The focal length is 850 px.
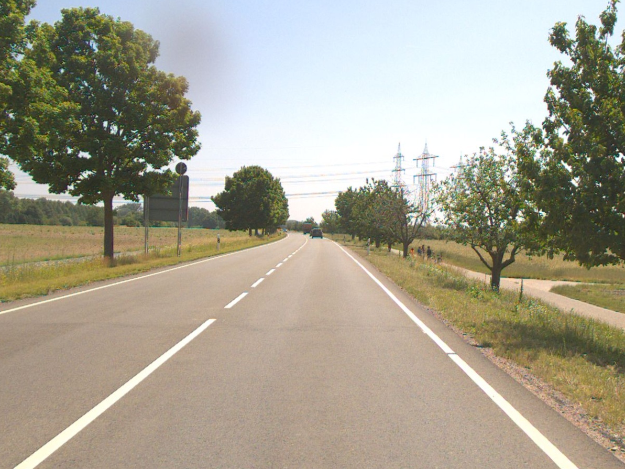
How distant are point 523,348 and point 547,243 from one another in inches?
202

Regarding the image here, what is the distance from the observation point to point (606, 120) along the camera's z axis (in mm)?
13328

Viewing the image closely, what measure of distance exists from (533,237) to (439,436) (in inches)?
411

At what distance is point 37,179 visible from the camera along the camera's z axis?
114ft

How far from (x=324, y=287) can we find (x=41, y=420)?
1572 centimetres

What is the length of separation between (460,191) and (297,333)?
52.1 ft

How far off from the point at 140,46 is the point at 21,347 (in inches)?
1096

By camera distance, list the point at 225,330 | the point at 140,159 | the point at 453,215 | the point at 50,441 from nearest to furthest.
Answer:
the point at 50,441 → the point at 225,330 → the point at 453,215 → the point at 140,159

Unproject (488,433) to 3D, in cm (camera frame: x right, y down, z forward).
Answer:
(135, 146, 647)

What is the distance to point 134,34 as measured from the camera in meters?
35.8

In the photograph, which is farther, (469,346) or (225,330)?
(225,330)

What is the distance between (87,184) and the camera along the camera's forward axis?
34710 mm

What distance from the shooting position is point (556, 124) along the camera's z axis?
47.0 feet

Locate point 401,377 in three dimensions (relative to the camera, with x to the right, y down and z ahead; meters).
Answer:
(0.93, 1.43, 8.84)

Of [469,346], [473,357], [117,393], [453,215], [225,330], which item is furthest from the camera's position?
[453,215]

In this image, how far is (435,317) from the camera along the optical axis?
49.5ft

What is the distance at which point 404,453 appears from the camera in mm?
5817

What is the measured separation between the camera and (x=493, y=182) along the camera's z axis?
26.9m

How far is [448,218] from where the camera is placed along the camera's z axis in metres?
28.6

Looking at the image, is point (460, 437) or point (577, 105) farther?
point (577, 105)

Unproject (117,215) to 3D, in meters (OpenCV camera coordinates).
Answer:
(-8.54, -0.81, 37.26)

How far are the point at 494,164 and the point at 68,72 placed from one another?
17.6 meters

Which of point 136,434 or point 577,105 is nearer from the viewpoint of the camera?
point 136,434
